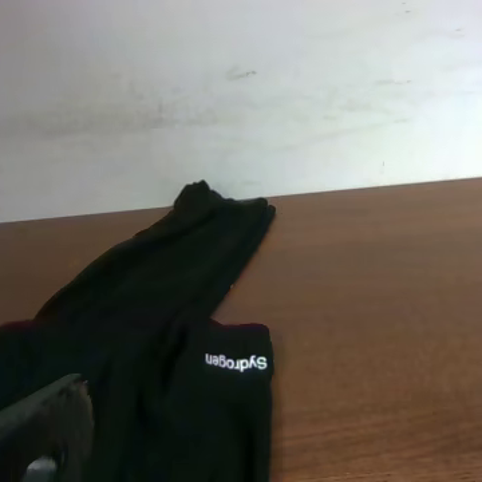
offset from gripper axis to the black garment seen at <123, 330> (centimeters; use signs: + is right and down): -14.7, 14.7
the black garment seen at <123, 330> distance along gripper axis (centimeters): 21.4
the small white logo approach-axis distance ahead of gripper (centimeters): 17.8
